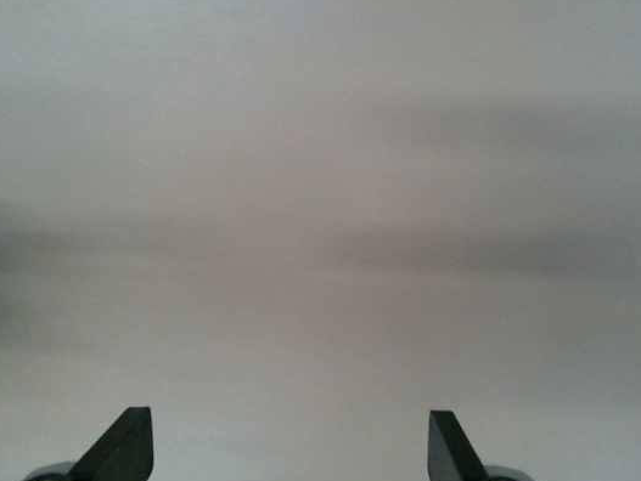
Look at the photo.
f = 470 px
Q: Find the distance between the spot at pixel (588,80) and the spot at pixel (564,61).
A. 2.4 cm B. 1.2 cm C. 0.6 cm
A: A
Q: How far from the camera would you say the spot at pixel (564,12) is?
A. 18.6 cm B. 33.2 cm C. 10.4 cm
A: B
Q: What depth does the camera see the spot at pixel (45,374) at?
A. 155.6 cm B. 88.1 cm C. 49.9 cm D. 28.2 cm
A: C
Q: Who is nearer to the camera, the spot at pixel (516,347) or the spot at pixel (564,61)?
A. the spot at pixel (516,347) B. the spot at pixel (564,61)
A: B
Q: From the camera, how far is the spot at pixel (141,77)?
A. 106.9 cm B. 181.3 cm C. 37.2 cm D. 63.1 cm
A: C
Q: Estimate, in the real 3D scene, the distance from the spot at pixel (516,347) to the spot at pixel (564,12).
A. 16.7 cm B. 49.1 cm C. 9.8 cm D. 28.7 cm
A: D
